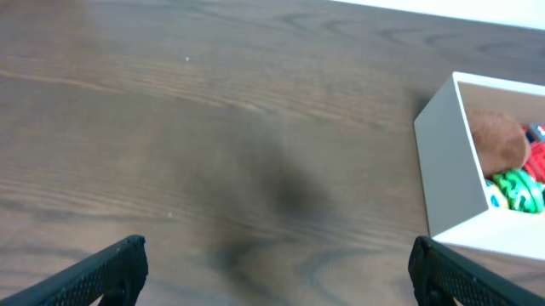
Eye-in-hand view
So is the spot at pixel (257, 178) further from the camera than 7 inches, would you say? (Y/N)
Y
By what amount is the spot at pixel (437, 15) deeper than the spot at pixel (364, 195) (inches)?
9.2 inches
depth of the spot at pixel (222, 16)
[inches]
21.0 inches
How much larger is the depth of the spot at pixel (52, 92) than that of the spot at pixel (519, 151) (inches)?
3.7 inches
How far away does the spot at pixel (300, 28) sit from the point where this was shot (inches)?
20.9 inches
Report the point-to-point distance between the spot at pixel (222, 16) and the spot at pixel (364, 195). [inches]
16.7 inches
